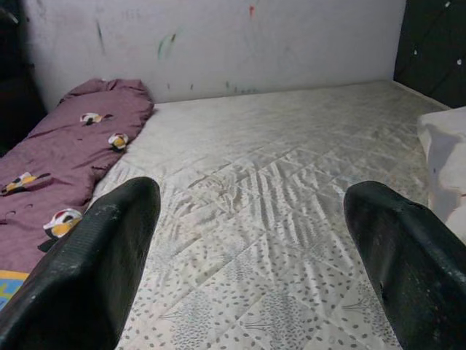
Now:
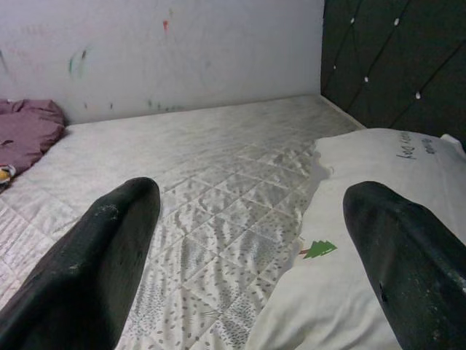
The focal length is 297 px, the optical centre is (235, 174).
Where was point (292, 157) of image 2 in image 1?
[387, 133]
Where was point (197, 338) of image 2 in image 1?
hidden
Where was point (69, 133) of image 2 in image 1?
[157, 110]
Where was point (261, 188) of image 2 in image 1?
[370, 157]
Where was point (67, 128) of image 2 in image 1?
[154, 106]
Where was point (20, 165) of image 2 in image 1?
[130, 135]
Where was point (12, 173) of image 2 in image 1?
[125, 141]
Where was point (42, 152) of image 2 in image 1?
[142, 125]
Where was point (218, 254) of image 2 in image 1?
hidden
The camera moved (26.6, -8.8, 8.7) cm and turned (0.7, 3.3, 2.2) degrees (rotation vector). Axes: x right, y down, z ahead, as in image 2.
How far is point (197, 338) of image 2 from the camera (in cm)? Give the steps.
Match in image 1: hidden, so can't triangulate
Depth by eye ~ 45.3 cm
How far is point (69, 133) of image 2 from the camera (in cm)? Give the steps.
Match in image 1: (157, 110)
Lens distortion: small
Without the rotation = (157, 110) rotated by (-0.7, -3.3, -2.2) degrees = (136, 116)
Shift in x = 136 - 69 = 67 px
Pixels from centre = 136 - 235 = -99 px
Depth = (focal length * move right - pixels from centre * move ahead) / shift = (297 * 26.6 - (-99) * 8.7) / 67 = (7900.2 - (-861.3)) / 67 = 8761.5 / 67 = 130.8 cm
